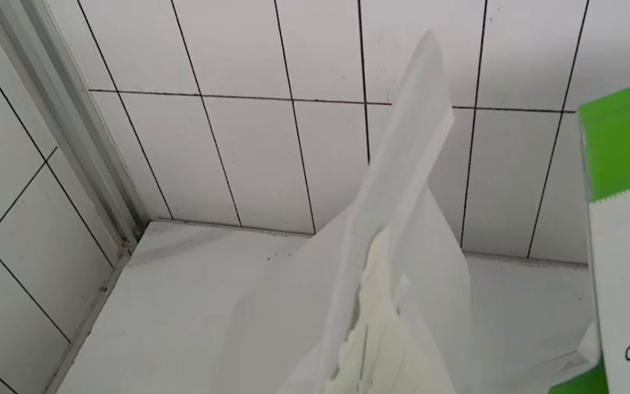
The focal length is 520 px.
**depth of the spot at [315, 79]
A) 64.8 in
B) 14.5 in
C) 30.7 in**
B

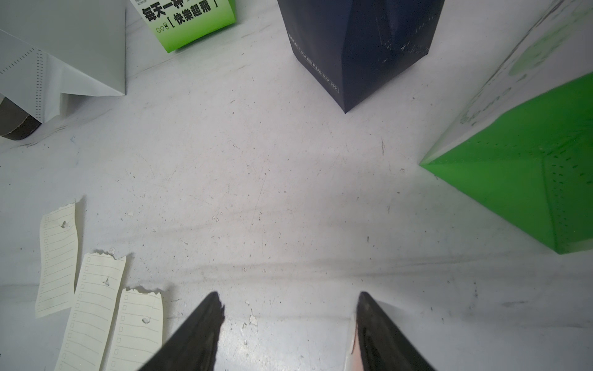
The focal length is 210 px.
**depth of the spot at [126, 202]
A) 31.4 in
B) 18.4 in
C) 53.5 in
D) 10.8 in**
D

